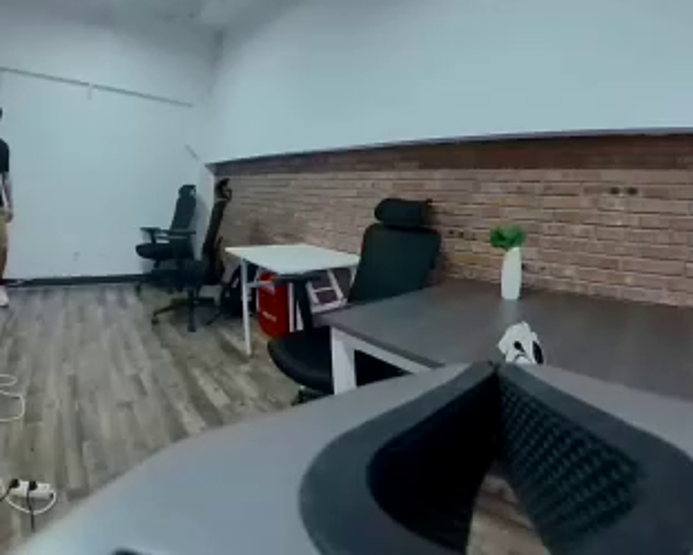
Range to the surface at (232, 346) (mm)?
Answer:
Roughly 2743 millimeters.
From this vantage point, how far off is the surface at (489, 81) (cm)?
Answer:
I'd estimate 120.1 centimeters.
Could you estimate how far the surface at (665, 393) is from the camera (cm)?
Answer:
Depth: 46.6 centimeters.
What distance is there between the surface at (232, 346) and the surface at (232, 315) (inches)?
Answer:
They're about 28.3 inches apart.
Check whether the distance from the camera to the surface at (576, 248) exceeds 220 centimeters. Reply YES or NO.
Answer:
NO
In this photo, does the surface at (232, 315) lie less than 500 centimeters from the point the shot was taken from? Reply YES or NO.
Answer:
YES
